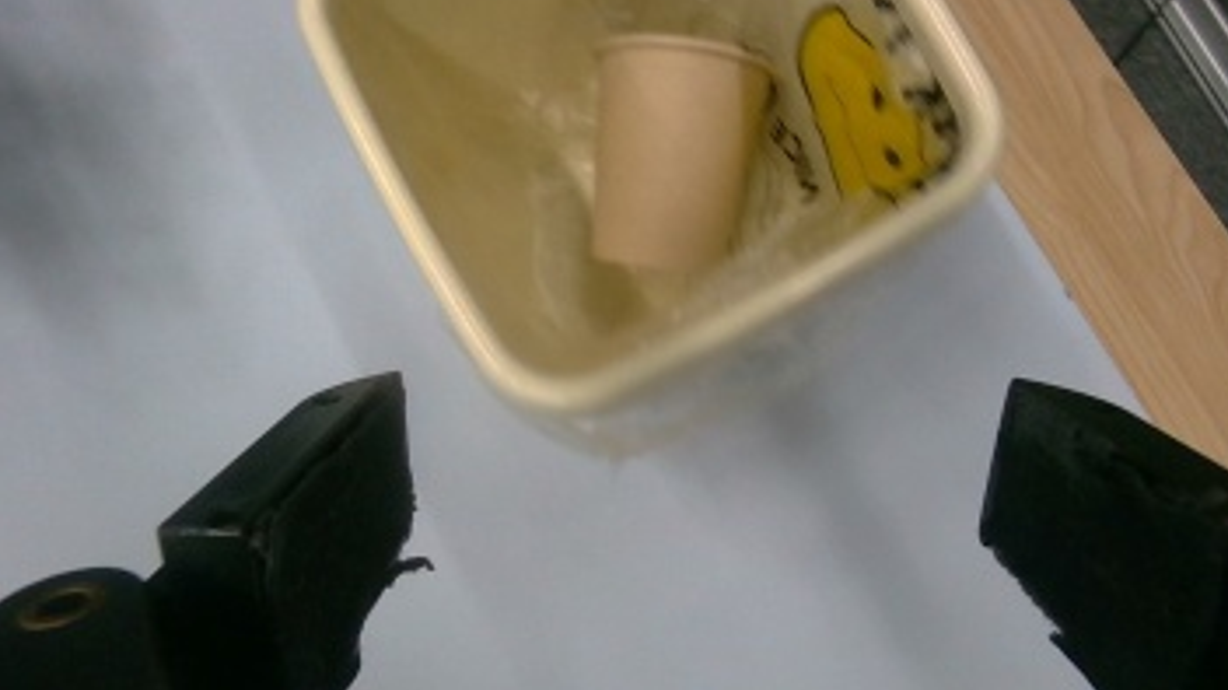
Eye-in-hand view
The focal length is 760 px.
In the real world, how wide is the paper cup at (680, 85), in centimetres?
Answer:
6.5cm
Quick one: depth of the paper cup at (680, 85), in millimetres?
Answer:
304mm
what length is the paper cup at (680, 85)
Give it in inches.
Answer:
3.6in
